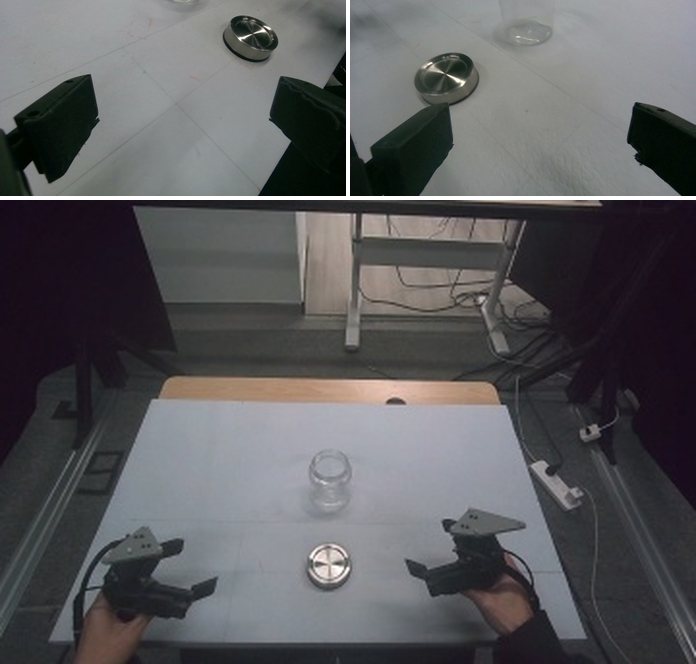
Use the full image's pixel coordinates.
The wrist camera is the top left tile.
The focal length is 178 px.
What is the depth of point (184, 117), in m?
0.175
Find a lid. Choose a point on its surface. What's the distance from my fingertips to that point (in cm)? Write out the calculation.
Where the fingertips would meet: at (180, 90), depth ~ 10.8 cm
Lid: at (250, 38), depth ~ 23.5 cm
Ahead = object depth - fingertip depth = 23.5 - 10.8 = 12.7 cm
Right of the fingertips ~ 9.8 cm
Down from the fingertips ~ -7.5 cm
Distance = sqrt(ahead**2 + right**2 + down**2) = sqrt(12.7**2 + 9.8**2 + (-7.5)**2) = 17.7 cm
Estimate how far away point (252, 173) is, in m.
0.159
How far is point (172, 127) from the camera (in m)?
0.167
